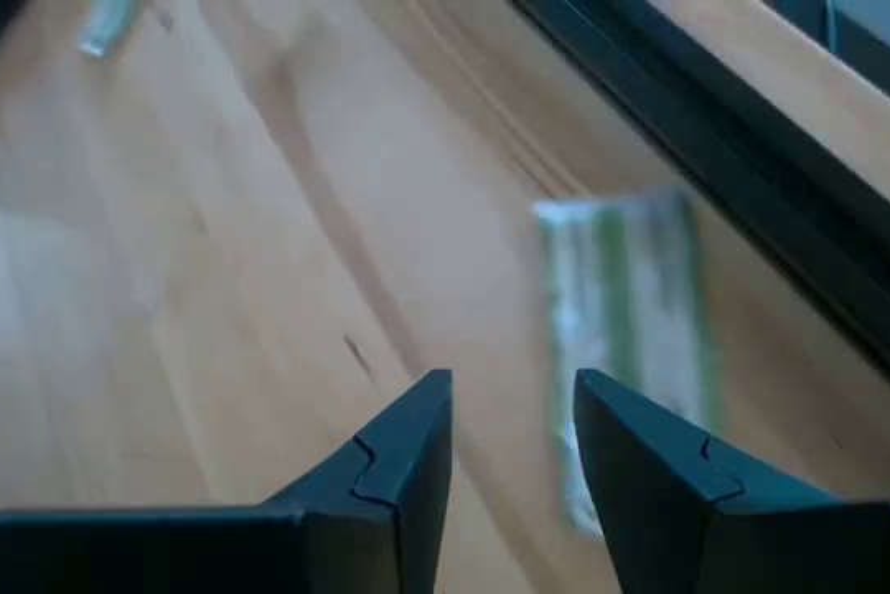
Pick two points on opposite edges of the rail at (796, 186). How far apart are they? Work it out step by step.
True size ≈ 2.4 cm
Opposite edges: (747, 237), (829, 154)
Size in pixels = √((829 − 747)² + (237 − 154)²) = 117 px
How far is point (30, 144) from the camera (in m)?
0.28
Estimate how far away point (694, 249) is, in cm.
13.0
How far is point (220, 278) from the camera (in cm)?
19.9
